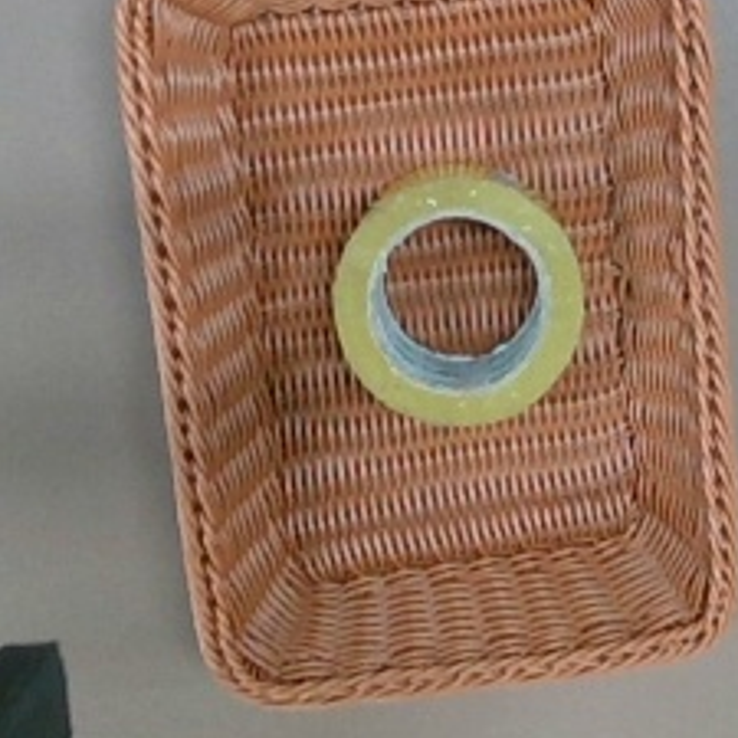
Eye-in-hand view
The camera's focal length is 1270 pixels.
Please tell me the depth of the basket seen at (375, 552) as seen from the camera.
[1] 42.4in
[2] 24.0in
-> [2] 24.0in
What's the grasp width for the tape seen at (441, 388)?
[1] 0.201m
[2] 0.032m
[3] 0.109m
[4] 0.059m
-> [3] 0.109m
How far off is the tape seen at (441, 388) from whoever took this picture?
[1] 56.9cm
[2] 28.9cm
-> [1] 56.9cm
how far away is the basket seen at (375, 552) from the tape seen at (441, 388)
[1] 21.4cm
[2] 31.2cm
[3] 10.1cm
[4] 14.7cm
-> [3] 10.1cm
